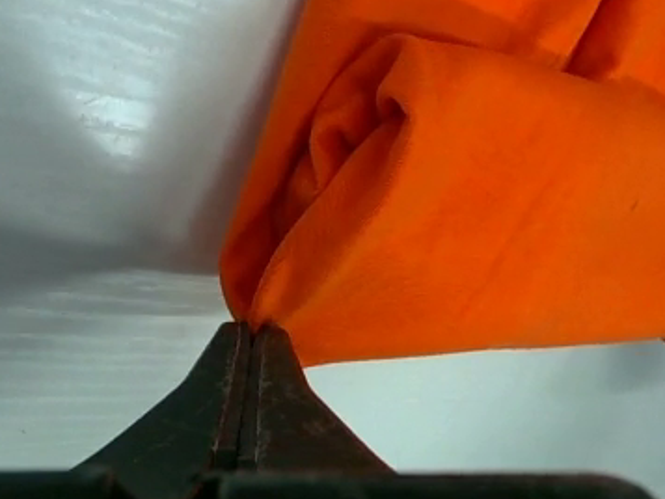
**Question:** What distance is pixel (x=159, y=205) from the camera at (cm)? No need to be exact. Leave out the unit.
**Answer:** 15

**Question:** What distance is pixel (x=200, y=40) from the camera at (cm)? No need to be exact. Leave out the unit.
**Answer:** 14

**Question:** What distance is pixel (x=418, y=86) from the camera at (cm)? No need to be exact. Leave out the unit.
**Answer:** 15

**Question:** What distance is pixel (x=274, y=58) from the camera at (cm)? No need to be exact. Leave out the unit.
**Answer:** 15

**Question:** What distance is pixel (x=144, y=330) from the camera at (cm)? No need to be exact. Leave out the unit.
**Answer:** 16

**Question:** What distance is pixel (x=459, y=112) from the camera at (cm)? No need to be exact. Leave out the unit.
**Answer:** 16

